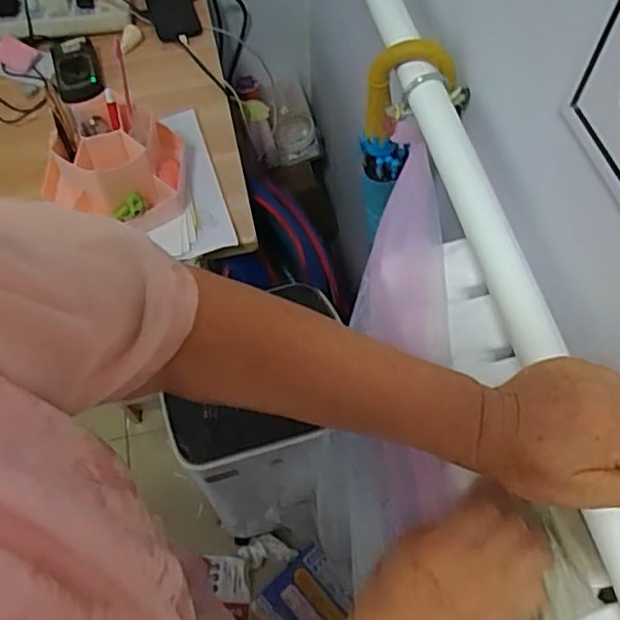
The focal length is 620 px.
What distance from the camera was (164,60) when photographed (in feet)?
3.24

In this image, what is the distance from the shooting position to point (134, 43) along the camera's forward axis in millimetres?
990

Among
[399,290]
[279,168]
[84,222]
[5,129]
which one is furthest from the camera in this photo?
[279,168]

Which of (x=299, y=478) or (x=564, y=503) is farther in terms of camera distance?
(x=299, y=478)

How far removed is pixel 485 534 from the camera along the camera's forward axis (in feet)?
1.25

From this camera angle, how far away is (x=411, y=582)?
1.230ft

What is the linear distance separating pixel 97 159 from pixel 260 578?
0.94m

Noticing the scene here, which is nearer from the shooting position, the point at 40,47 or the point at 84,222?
the point at 84,222

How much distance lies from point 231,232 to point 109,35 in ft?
1.47

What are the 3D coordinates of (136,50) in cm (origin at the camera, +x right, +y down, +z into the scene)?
(-28.4, -42.5, 98.6)

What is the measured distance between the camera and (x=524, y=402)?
1.246 feet

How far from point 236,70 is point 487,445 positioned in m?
1.10

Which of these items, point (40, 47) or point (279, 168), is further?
point (279, 168)

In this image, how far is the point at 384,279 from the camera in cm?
54.8

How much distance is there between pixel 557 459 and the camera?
356 mm

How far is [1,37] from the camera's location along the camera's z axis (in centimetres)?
99.7

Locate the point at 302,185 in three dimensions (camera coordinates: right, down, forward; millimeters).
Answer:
(-15, -253, 1253)

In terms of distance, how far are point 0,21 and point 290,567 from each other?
115.4 centimetres

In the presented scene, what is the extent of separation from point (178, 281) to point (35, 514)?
0.15m

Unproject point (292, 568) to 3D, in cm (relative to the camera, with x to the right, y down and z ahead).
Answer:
(-3.7, 53.0, 129.6)

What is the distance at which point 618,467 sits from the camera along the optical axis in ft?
1.15

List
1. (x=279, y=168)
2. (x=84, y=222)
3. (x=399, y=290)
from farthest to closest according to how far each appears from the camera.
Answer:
(x=279, y=168) > (x=399, y=290) > (x=84, y=222)

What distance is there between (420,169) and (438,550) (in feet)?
1.10
